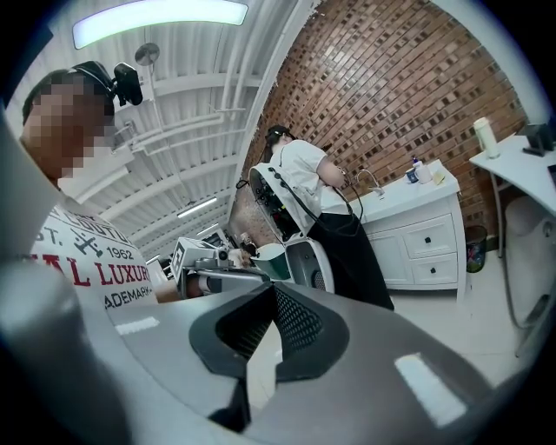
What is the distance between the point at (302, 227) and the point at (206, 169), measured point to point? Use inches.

122.1

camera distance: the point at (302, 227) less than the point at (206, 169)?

yes

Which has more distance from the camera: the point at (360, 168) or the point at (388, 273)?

point at (360, 168)

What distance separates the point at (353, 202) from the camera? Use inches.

48.1

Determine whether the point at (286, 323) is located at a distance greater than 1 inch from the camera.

yes

